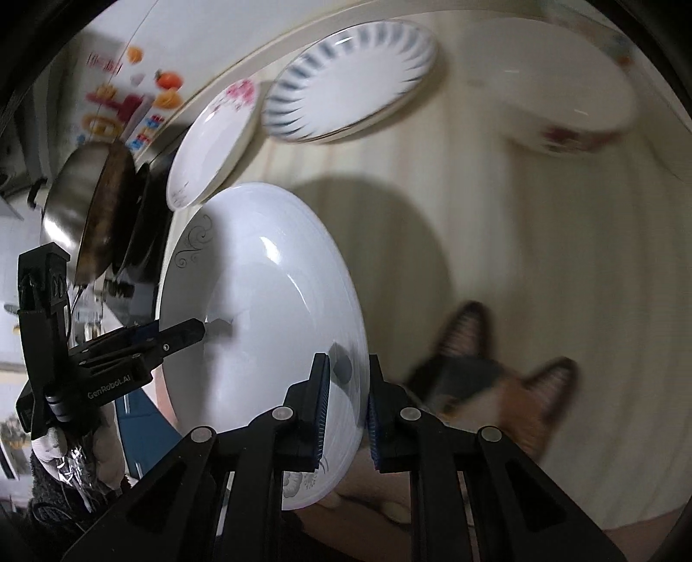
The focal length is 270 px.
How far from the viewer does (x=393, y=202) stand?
0.15 meters

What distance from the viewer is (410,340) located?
0.472ft

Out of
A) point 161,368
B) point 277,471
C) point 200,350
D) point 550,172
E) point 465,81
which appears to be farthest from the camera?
point 161,368

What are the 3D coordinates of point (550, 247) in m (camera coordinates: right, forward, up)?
(0.107, 0.107, 0.024)

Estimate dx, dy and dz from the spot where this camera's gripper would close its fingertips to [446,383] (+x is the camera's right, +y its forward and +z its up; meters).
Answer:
(0.053, 0.002, -0.012)

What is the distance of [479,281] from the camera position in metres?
0.13

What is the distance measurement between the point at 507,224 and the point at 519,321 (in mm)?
52

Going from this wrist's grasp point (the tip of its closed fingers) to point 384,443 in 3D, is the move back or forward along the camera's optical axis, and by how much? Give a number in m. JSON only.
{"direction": "back", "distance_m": 0.062}

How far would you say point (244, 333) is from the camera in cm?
17.6

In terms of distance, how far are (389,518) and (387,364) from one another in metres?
0.12

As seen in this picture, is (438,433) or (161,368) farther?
(161,368)

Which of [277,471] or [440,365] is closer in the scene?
[277,471]

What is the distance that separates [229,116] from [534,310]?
40.7cm

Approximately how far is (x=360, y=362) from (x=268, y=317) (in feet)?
0.29

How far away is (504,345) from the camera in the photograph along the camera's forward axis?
11.7 cm

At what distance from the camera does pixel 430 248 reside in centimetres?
14.2

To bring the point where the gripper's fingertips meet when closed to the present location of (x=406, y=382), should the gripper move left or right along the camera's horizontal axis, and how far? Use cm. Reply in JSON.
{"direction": "right", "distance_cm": 3.3}

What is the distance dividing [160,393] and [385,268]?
0.37m

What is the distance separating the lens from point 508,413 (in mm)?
111

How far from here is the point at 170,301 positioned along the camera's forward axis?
0.590 feet

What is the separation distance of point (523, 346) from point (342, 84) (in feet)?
0.81

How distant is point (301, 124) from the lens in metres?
0.20

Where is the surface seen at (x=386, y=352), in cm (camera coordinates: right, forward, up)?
(2.3, 15.0, -3.4)

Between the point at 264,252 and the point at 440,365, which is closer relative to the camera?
the point at 440,365

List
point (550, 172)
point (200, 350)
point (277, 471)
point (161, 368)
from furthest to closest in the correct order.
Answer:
point (161, 368)
point (200, 350)
point (550, 172)
point (277, 471)

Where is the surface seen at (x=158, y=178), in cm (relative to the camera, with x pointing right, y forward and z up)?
(-37.9, 40.0, 23.3)

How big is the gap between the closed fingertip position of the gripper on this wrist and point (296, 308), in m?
0.05
